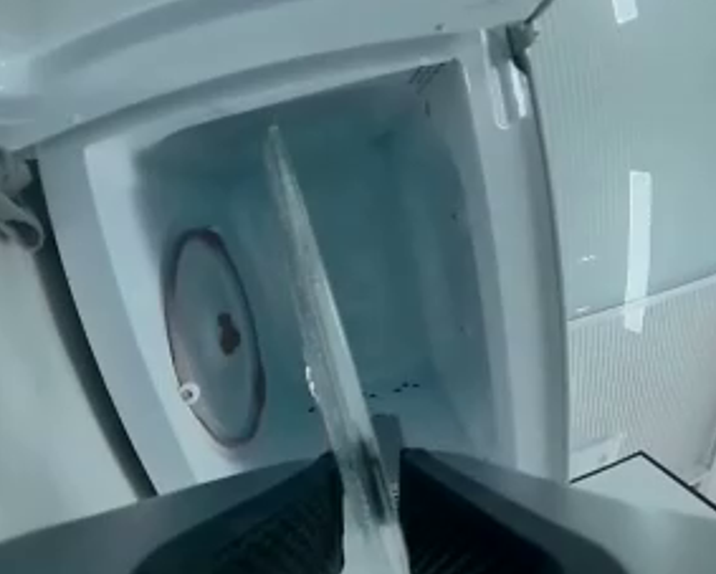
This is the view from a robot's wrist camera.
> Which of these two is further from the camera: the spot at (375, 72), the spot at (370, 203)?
The spot at (370, 203).
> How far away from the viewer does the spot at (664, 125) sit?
32.4 inches.
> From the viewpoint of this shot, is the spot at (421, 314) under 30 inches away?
Yep.
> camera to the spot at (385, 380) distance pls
17.1 inches.
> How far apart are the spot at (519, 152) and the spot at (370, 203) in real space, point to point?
9.7 inches.
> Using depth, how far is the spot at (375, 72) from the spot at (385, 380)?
13.7 inches.
